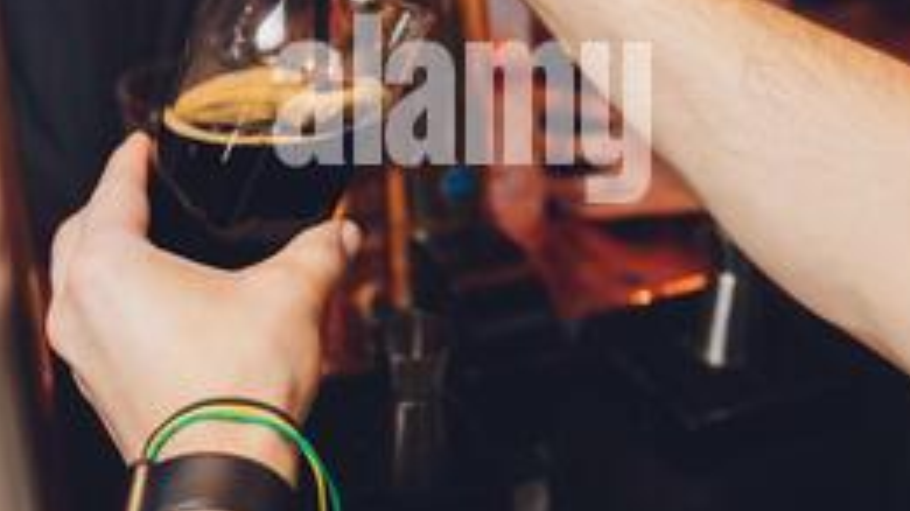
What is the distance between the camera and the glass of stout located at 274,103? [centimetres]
94.9cm
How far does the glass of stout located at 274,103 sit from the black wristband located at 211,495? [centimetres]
16.7cm
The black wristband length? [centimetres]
6.2cm
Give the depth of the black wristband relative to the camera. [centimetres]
87.2cm
